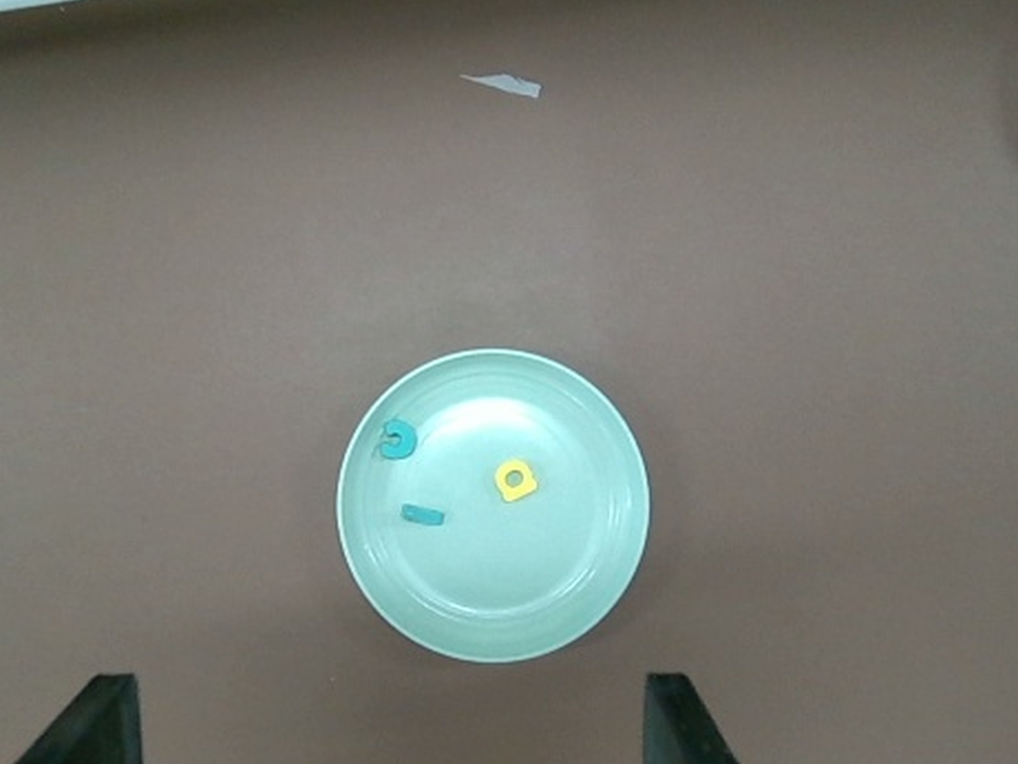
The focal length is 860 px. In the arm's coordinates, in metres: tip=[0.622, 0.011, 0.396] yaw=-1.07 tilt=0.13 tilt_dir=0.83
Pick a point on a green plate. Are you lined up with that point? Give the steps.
Green plate: pixel (489, 581)
Where the gripper would land: (460, 484)
Error right in the image ~ 0.018 m
Error up in the image ~ -0.063 m
Image right, in the arm's axes = (cos(yaw), sin(yaw)) = (cos(-1.07), sin(-1.07)) = (0.480, -0.877)
Image up, in the arm's axes = (-sin(yaw), cos(yaw)) = (0.877, 0.480)
Move = error right * image right + error up * image up = 0.018 * (0.480, -0.877) + (-0.063) * (0.877, 0.480) = (-0.047, -0.046) m
New position = tip + move = (0.622, 0.011) + (-0.047, -0.046) = (0.575, -0.035) m
Length of the move = sqrt((-0.047)**2 + (-0.046)**2) = 0.066 m
Lined up (within 0.02 m)? 0.066 >= 0.02, so no
